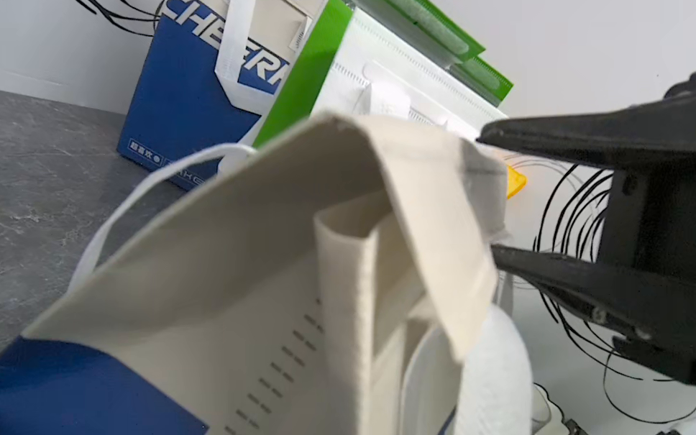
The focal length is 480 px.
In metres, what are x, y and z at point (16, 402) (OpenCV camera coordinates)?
(-0.079, 0.042, 0.111)

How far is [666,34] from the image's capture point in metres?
0.66

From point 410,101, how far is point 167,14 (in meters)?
0.37

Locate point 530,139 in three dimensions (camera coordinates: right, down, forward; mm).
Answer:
(55, -21, 150)

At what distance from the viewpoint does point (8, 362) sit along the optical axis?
114 mm

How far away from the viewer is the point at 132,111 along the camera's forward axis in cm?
58.1

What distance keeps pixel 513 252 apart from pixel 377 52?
170 millimetres

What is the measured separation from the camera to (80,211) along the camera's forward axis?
1.551 ft

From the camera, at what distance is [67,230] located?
1.441 ft

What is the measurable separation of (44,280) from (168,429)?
0.33 m

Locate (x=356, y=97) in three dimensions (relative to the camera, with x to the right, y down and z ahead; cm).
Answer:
(0.5, -6.1, 28.8)

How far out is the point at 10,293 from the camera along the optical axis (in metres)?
0.35

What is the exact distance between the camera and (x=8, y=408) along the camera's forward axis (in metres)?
0.11

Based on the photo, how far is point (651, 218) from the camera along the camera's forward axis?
180 millimetres

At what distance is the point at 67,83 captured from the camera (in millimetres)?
673

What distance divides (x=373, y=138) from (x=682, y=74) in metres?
0.73

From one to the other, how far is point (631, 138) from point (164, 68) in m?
0.53

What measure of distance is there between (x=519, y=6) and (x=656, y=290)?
70.8 cm
